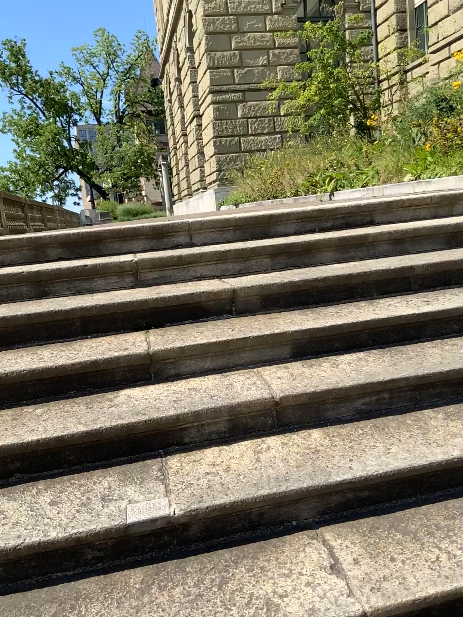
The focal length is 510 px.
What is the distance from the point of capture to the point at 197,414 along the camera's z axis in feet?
5.59

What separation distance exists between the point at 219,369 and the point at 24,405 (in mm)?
725

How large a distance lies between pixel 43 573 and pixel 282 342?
115 cm

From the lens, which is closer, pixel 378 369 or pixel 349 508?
pixel 349 508

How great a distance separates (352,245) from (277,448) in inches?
55.0

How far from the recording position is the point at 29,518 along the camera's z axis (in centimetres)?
140

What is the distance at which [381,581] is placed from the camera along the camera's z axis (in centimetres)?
124

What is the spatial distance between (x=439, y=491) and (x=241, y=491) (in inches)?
24.8

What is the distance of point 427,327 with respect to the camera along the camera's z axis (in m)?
2.17

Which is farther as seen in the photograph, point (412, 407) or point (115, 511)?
point (412, 407)

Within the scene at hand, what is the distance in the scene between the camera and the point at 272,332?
2.08m

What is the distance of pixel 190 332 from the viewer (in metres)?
2.06

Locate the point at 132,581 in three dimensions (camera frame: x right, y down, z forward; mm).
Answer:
(-255, 727, 1333)

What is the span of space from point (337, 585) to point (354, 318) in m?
1.13

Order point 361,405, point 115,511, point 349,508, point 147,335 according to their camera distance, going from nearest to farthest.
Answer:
point 115,511 < point 349,508 < point 361,405 < point 147,335

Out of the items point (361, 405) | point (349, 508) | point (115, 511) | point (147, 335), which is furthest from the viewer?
point (147, 335)

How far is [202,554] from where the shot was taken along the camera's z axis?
140cm

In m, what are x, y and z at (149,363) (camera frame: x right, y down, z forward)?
(-0.31, 0.24, 1.99)

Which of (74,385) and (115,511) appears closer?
(115,511)

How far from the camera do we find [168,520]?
4.63ft

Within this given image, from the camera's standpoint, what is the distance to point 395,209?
9.88 feet

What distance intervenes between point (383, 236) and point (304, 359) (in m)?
1.07

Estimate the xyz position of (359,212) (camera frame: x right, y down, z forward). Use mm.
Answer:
(740, -515, 2938)
